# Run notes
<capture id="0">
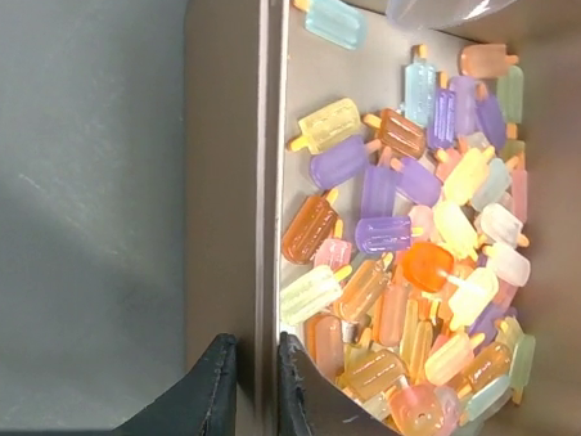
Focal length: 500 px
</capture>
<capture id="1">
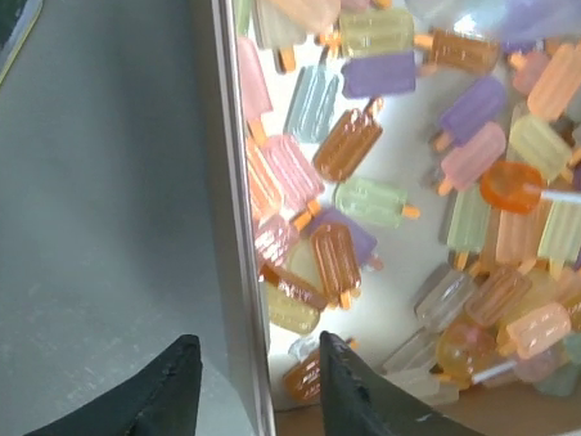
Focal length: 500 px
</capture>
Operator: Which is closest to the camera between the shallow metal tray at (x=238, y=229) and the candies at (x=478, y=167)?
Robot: The shallow metal tray is closer to the camera.
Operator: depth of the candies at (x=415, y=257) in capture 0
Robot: 214 millimetres or so.
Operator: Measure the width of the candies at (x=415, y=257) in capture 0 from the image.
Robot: roughly 21 millimetres
